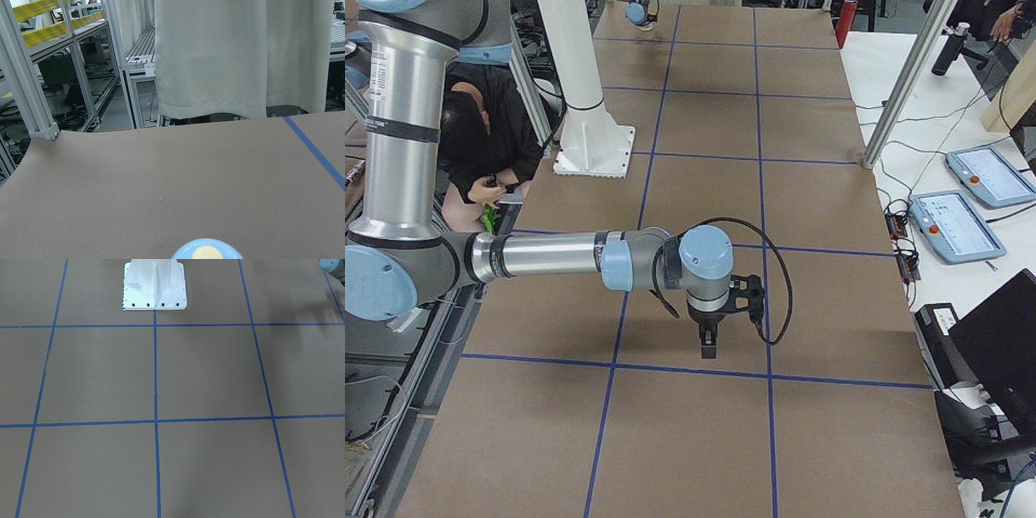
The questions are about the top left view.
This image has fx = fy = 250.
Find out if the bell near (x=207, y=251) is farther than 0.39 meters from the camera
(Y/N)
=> N
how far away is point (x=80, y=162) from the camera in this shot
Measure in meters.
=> 0.369 meters
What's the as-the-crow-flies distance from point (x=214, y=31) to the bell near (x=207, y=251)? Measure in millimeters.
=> 837 millimeters
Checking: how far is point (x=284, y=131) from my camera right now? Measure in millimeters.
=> 375 millimeters
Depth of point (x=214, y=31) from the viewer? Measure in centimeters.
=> 87.9 centimeters
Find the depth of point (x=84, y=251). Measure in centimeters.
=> 23.5 centimeters
